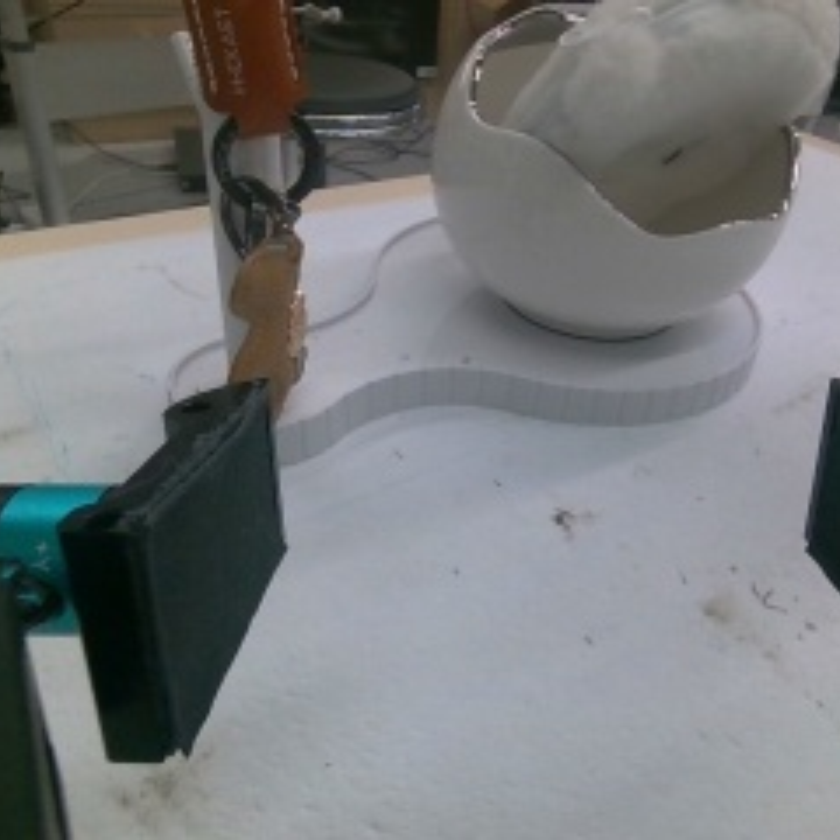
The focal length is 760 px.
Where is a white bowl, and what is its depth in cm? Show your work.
Position in the image: (607, 278)
Edge pixels: (442, 109), (752, 271)
Span in the image = sqrt((752 - 442)^2 + (271 - 109)^2) = 350 px
Physical span: about 12.2 cm
Distance from the camera = focal length * physical span / span in the image = 760 * 12.2 / 350 = 26.5 cm
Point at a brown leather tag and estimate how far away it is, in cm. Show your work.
Position in the image: (246, 43)
Edge pixels: (201, 72), (297, 53)
Span in the image = sqrt((297 - 201)^2 + (72 - 53)^2) = 98 px
Physical span: about 2.3 cm
Distance from the camera = focal length * physical span / span in the image = 760 * 2.3 / 98 = 17.8 cm
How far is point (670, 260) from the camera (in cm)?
24.7
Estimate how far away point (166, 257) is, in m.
0.342
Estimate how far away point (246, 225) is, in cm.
20.3
